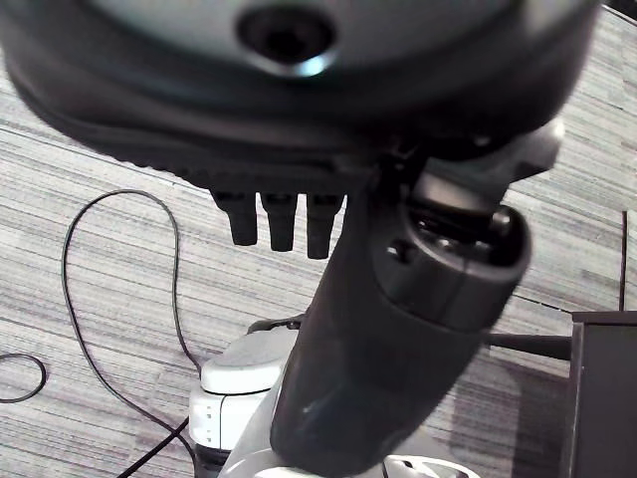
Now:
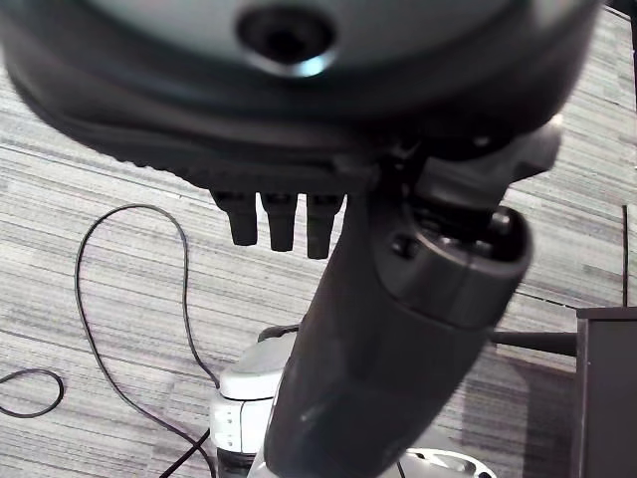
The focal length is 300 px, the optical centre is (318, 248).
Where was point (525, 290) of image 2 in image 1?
[521, 292]
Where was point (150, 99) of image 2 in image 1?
on the gripper
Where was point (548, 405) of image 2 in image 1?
[540, 410]
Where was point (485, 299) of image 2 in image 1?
[480, 300]
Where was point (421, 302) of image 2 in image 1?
[416, 300]
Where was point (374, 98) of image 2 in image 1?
on the gripper
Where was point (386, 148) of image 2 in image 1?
on the gripper
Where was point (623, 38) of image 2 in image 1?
on the gripper
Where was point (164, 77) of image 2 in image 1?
on the gripper
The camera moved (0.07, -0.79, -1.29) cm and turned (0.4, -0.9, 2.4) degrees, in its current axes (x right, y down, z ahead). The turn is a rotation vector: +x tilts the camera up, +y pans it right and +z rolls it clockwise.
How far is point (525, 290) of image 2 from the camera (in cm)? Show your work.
In image 1: (521, 292)
Lens distortion: small
With the camera's turn undone = (521, 292) rotated by (-0.4, 0.9, -2.4) degrees = (530, 286)
Shift in x = 530 - 525 = 5 px, too small to triangulate
Estimated depth ~ 55.9 cm
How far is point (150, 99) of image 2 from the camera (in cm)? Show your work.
In image 1: it moves with the camera, so can't triangulate
Estimated depth ~ 4.5 cm
